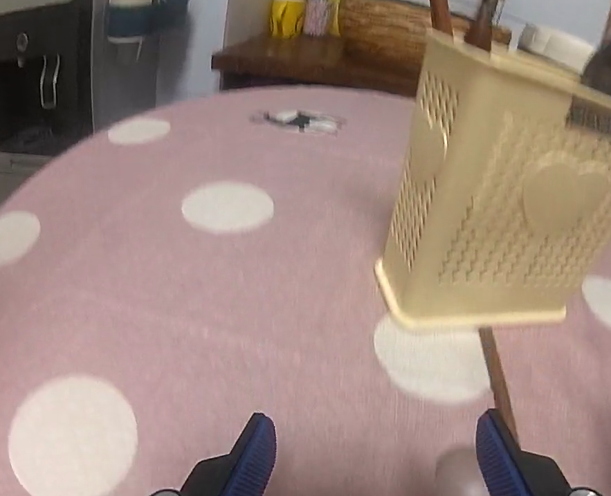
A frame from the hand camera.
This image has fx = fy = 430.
Prompt: What's the range from the camera to the spot at pixel x=587, y=419?
Response: 18.7 cm

Prompt: Depth-wise, which is further back, the spot at pixel x=492, y=351 or the spot at pixel x=303, y=417?
Response: the spot at pixel x=492, y=351

Prompt: depth of the spot at pixel x=174, y=82
Response: 90.4 cm

